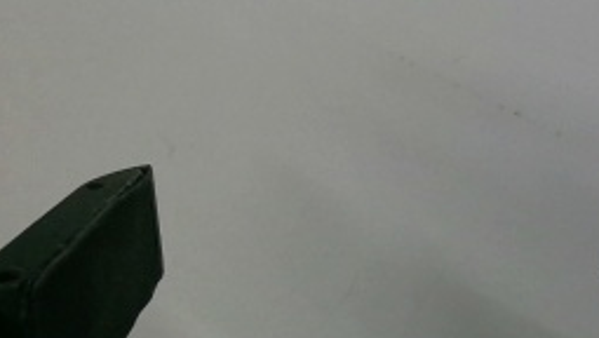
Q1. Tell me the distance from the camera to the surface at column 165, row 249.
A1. Around 154mm.

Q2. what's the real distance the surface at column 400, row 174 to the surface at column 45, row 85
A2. Around 139mm.

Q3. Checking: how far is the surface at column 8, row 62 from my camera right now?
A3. Around 210mm.

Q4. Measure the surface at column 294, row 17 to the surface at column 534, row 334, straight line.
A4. Around 142mm.

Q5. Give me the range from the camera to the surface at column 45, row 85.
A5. Around 200mm.

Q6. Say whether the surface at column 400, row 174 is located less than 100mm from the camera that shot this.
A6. No.

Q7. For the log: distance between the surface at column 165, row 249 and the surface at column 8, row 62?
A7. Around 116mm.

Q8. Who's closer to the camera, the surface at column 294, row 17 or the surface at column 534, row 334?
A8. The surface at column 534, row 334.

